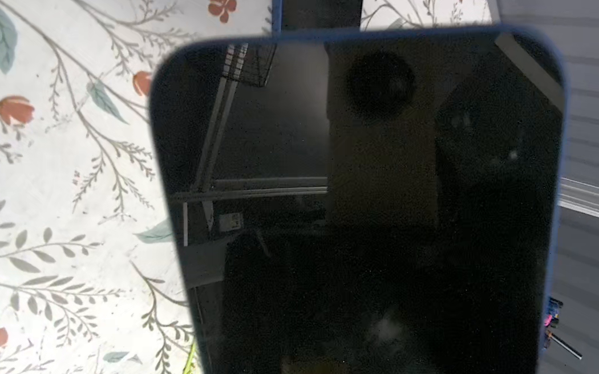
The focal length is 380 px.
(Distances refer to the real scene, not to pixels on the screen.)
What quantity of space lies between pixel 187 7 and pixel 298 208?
191 millimetres

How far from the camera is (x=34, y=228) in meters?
0.21

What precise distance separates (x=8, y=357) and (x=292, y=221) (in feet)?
0.71

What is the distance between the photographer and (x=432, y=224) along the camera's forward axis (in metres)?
0.07

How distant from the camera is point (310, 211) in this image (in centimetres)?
6.7

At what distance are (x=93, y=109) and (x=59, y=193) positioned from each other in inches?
1.63

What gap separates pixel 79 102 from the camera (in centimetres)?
20.7

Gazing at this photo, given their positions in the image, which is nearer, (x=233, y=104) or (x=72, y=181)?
(x=233, y=104)

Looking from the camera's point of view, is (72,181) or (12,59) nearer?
(12,59)

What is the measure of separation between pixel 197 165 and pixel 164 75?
0.045 feet

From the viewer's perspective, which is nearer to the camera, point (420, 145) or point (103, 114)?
point (420, 145)

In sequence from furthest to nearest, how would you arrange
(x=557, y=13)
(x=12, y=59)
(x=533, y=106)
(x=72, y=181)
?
(x=557, y=13)
(x=72, y=181)
(x=12, y=59)
(x=533, y=106)

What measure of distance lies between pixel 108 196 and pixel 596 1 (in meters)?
0.48

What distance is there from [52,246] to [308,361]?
0.18 meters

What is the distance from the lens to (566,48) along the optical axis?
445 mm

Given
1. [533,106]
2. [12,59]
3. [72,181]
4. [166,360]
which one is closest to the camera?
[533,106]

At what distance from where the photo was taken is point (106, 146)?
0.716ft

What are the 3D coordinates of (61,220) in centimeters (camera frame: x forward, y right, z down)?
(21.4, -11.4, 1.7)

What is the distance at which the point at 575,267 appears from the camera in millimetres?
601

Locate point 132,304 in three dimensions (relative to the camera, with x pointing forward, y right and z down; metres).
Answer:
(0.246, -0.096, 0.067)

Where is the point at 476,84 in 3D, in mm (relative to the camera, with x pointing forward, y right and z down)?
(58, 28, -15)

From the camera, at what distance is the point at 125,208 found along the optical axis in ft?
0.76

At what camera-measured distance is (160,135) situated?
69 millimetres
